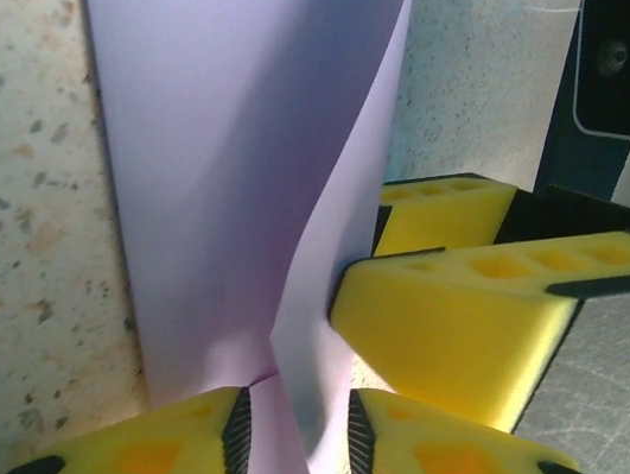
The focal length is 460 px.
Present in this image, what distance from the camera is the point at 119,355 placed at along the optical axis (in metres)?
0.083

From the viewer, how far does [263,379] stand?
122mm

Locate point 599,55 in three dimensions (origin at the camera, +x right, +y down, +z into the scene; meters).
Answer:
(0.083, -0.053, 0.137)

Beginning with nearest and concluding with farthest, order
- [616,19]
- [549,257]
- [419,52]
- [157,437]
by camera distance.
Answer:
[157,437], [549,257], [616,19], [419,52]

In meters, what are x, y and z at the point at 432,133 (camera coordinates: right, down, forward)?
(0.050, -0.044, 0.201)

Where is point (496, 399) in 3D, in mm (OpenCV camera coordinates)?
(31, 28, 80)

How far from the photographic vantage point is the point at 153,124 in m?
0.077

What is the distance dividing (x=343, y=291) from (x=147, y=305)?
0.038 metres

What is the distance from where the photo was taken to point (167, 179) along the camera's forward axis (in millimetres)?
82

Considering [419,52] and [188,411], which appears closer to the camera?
[188,411]

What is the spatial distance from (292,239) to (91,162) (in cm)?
6.2

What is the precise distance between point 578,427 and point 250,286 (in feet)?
0.239

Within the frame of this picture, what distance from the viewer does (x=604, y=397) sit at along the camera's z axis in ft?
0.278

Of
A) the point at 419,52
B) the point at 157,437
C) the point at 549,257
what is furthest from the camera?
the point at 419,52

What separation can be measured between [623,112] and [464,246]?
5.8 centimetres

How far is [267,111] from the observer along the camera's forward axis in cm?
10.1

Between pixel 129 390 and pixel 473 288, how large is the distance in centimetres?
6.7

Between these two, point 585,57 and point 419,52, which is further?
point 419,52

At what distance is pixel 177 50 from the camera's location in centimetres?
7.7

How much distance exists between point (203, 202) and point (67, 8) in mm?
41

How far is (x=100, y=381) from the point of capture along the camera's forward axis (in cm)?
8.0

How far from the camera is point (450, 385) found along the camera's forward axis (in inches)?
3.31
